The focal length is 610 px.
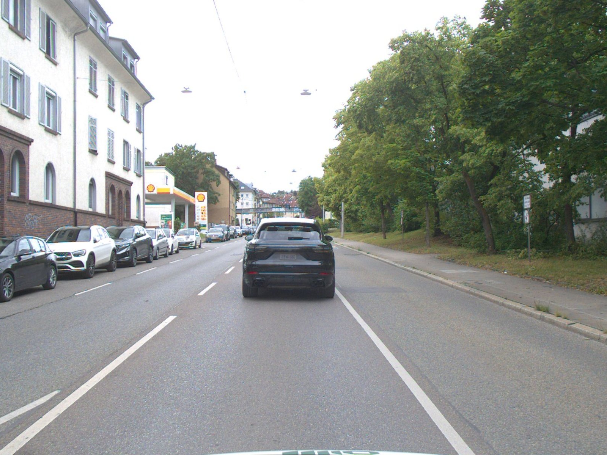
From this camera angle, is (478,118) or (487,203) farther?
(487,203)

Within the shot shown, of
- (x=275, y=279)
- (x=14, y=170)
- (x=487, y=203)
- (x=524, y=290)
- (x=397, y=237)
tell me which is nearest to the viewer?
(x=275, y=279)

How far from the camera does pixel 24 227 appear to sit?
24.3 metres

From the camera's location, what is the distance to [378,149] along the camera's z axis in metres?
35.6

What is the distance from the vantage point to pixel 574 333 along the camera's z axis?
897cm

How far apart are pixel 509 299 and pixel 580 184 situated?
28.1 ft

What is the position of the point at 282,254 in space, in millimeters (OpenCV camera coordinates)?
(-404, 505, 12074)

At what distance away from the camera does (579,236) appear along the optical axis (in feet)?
85.9

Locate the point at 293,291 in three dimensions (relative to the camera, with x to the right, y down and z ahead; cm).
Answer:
(-21, 124, 1253)

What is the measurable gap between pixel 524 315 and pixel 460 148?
1327 cm

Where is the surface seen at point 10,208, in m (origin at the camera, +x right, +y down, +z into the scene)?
(-11.07, -0.68, 23.04)

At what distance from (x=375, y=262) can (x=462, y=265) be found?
5.22 metres

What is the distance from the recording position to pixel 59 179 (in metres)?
28.3

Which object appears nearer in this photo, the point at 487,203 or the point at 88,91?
the point at 487,203

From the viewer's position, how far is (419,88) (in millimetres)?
22911

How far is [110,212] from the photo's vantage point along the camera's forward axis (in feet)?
121

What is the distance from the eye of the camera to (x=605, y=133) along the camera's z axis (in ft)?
44.4

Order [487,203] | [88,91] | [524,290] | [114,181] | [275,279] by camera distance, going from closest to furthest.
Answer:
1. [275,279]
2. [524,290]
3. [487,203]
4. [88,91]
5. [114,181]

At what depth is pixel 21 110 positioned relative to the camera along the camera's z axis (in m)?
24.5

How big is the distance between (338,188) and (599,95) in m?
50.6

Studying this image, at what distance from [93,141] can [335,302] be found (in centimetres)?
2455

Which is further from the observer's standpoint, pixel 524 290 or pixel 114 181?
pixel 114 181

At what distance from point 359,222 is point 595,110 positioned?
2532 inches
